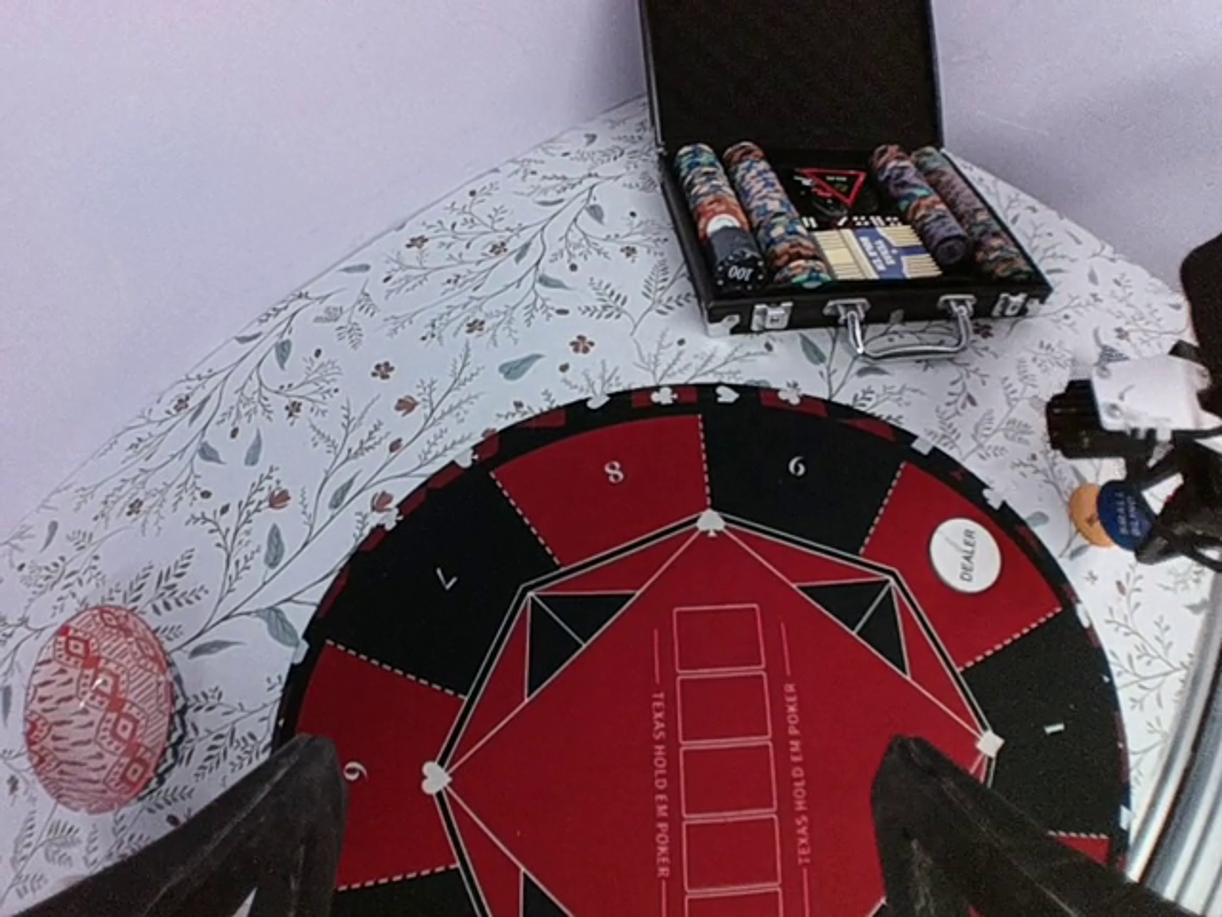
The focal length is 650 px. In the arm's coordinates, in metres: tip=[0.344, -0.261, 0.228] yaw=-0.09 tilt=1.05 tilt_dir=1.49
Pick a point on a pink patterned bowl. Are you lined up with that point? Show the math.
Pink patterned bowl: at (100, 698)
Spot straight below the gripper: (617, 823)
Error right in the picture ≈ -0.308 m
Error up in the picture ≈ 0.032 m
Picture right, in the arm's axes = (cos(yaw), sin(yaw)) = (cos(-0.09), sin(-0.09)) = (0.996, -0.090)
Picture up, in the arm's axes = (-sin(yaw), cos(yaw)) = (0.090, 0.996)
Move = error right × picture right + error up × picture up = -0.308 × (0.996, -0.090) + 0.032 × (0.090, 0.996) = (-0.304, 0.060) m
Goal = tip + move = (0.344, -0.261) + (-0.304, 0.060) = (0.040, -0.201) m
Distance to move = √((-0.304)² + 0.060²) = 0.310 m
Lined up (within 0.02 m)? 0.310 ≥ 0.02, so no
